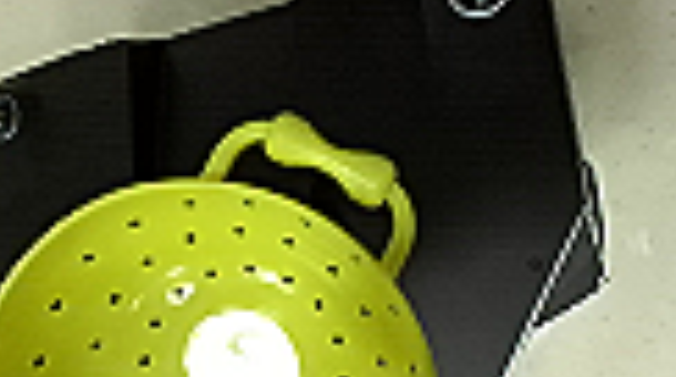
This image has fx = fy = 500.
- Report the depth value at the point at [473, 158]. Answer in a sentence.
- I'd estimate 0.401 metres.
- Depth to the point at [224, 63], please. Answer in a sentence.
- I'd estimate 0.558 metres.
- Guess how far the point at [628, 185] is from the lens. Answer in a sentence.
- The camera is 0.628 metres from the point at [628, 185].
- Tell which is farther away: the point at [91, 108] or the point at [507, 63]. Answer in a sentence.
- It's the point at [91, 108].
- Can you tell if the point at [634, 130] is closer to the camera than the point at [451, 329]? True or false?
- false
